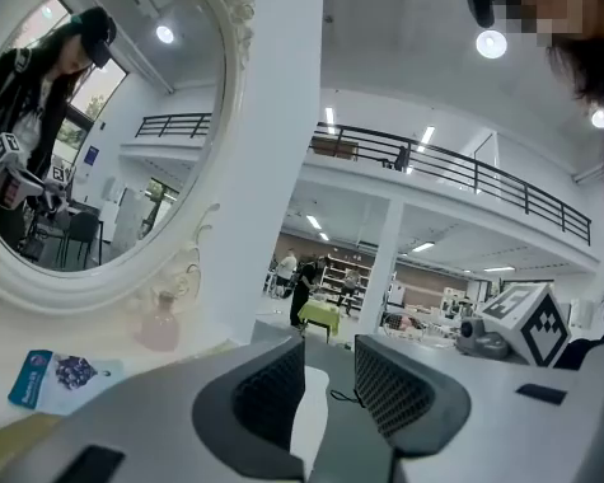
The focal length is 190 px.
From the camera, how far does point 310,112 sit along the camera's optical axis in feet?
3.268

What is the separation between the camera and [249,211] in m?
0.698

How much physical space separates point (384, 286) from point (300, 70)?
8.670 ft

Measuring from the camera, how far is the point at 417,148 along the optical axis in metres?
3.185

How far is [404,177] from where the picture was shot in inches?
105.57

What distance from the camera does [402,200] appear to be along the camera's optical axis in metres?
2.676

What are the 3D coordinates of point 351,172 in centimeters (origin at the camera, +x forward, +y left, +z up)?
(289.2, -77.3, 112.3)

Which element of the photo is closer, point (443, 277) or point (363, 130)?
point (363, 130)

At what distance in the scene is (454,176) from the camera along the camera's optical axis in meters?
2.908

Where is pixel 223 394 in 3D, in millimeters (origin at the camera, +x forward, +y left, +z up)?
(56, 30, -54)

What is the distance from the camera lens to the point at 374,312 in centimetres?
255.9

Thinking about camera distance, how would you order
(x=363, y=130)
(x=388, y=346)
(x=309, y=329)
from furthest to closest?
(x=309, y=329) > (x=363, y=130) > (x=388, y=346)

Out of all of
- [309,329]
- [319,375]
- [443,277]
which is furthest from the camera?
[443,277]

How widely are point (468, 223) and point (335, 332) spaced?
10.167 feet

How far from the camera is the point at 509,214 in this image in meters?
2.182

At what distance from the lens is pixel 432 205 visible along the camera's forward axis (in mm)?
2573

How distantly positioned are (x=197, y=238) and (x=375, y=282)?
8.522ft

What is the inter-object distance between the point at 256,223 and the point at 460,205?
330.6 cm

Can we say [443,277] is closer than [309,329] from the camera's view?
No

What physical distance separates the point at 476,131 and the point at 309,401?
19.084 ft

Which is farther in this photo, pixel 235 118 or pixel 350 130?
pixel 350 130

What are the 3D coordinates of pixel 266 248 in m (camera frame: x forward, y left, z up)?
(0.975, 0.181, -0.035)

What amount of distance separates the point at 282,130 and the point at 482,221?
352.1 centimetres
